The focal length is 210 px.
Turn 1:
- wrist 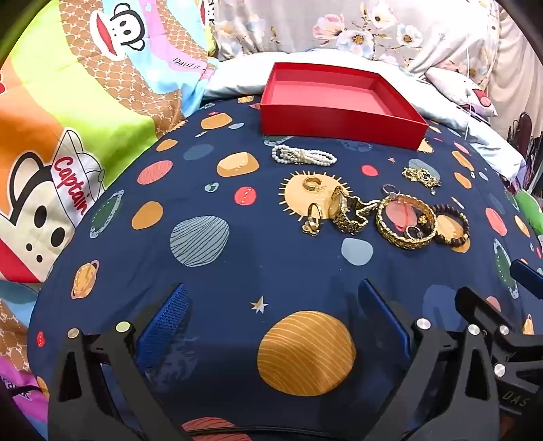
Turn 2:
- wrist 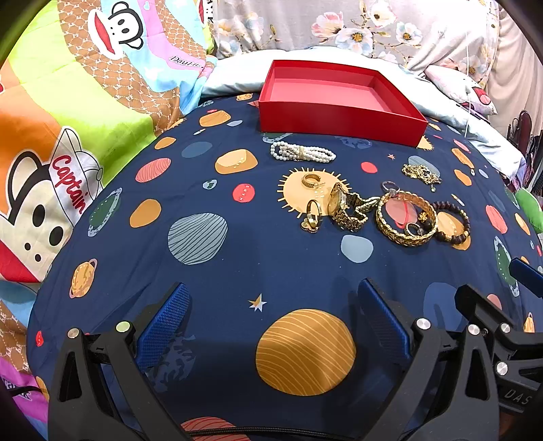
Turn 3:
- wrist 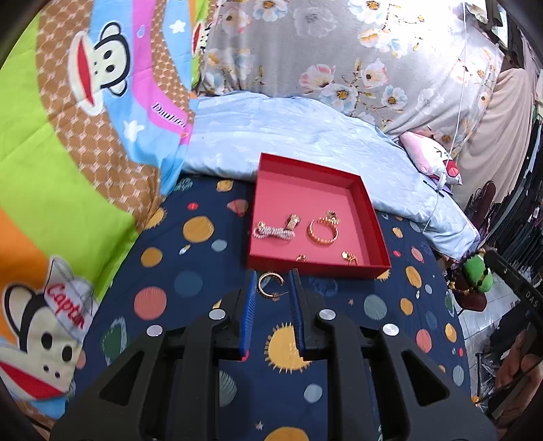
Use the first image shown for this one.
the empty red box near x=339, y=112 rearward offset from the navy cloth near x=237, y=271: 91 mm
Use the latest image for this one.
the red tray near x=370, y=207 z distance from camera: 400 mm
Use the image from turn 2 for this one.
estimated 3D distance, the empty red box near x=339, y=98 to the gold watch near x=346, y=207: 276 mm
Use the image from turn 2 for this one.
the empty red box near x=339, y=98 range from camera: 325 mm
